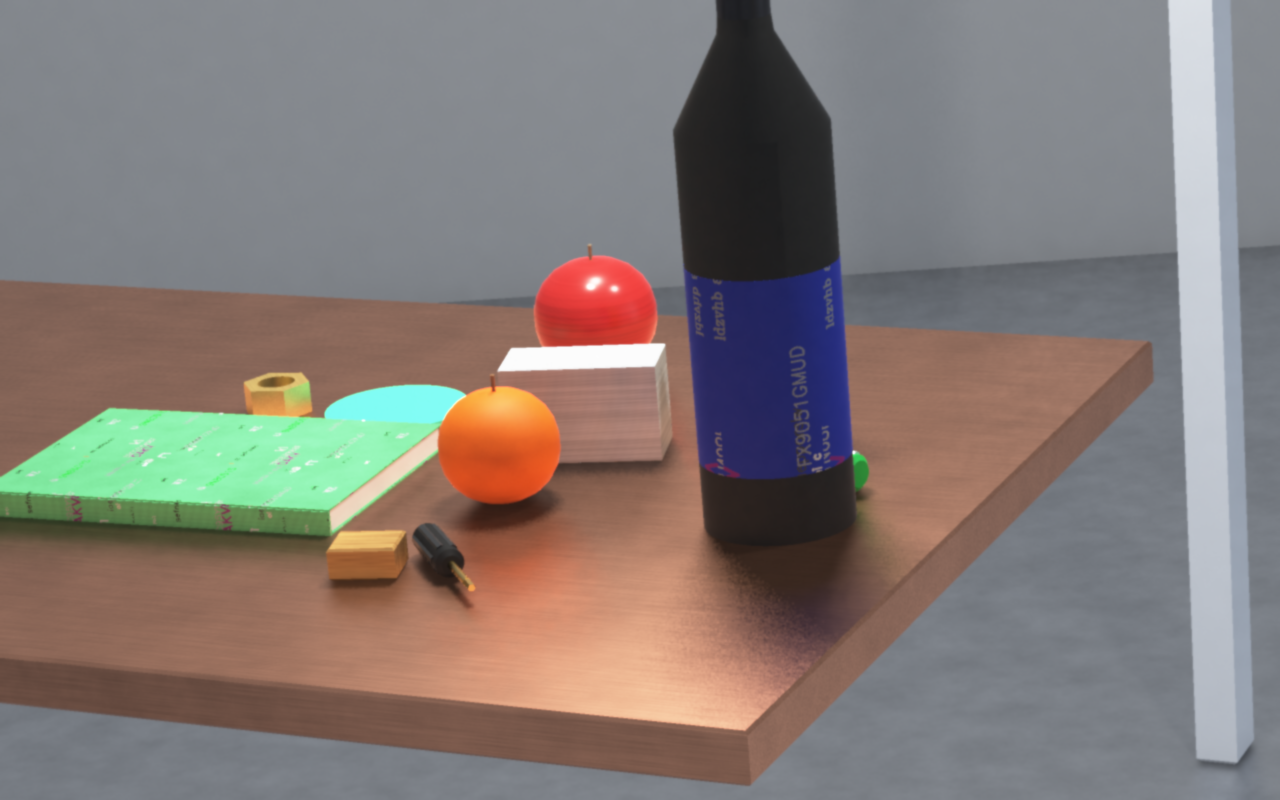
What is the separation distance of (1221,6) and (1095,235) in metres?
1.920

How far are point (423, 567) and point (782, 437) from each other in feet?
0.712

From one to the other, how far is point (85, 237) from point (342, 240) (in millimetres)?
368

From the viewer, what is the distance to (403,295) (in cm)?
531.5

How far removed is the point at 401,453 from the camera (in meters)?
2.247

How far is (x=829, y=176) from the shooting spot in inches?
80.59

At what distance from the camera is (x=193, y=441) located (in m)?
2.303

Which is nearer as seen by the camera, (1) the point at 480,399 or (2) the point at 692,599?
(2) the point at 692,599

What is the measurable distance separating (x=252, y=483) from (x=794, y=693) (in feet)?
1.523

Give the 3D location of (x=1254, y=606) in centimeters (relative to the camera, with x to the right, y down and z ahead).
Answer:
(65.2, 21.9, 393.4)

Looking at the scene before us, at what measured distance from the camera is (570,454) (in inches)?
88.65

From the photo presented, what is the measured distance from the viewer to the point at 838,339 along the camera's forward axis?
2.073 metres

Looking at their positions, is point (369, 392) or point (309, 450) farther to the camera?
point (369, 392)

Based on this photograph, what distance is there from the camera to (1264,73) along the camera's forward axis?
16.997ft

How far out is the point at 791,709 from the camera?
1.881m

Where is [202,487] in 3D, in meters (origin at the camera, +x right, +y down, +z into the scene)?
(-0.261, 0.052, 2.215)
